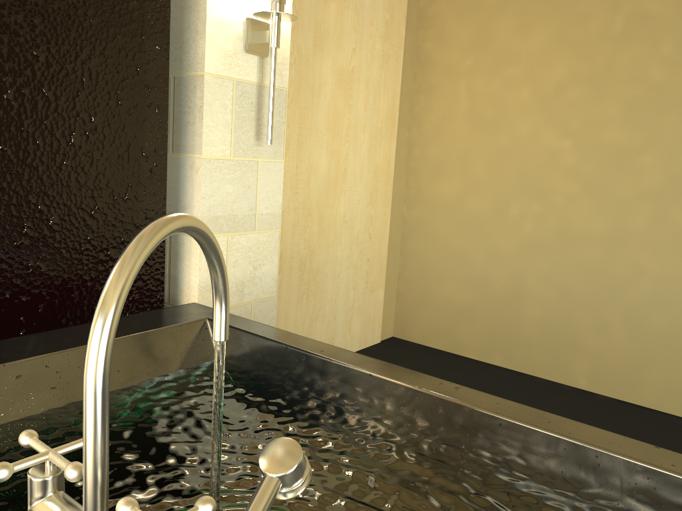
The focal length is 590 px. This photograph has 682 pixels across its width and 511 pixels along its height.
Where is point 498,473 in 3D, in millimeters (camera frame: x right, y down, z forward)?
(331, 478, 1242)

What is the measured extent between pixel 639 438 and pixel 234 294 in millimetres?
2095

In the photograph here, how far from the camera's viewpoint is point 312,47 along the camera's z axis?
123 inches

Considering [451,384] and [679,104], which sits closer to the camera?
[451,384]

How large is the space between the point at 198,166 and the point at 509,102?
216cm

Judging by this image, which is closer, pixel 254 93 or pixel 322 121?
pixel 254 93

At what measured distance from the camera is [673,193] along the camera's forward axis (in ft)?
10.3

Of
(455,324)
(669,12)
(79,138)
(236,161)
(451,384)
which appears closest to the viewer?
(451,384)

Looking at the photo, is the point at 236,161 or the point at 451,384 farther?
the point at 236,161

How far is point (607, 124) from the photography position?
3294mm

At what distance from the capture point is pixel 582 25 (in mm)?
3331

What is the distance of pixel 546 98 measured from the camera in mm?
3484

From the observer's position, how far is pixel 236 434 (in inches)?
52.4

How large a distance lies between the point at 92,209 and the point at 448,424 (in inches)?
52.6

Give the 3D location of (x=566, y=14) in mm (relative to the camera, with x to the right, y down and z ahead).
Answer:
(1289, -1329, 3378)

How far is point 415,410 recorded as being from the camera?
1.39 meters

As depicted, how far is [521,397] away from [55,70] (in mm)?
2783

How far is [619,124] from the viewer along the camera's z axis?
10.7 ft

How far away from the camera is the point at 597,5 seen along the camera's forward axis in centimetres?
327

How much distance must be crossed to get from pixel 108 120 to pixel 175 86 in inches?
17.3

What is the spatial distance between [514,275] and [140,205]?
243cm

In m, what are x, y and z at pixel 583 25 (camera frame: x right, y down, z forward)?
(1.36, -1.25, 3.33)

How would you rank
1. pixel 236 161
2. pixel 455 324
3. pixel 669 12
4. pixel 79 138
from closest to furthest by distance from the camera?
pixel 79 138 → pixel 236 161 → pixel 669 12 → pixel 455 324
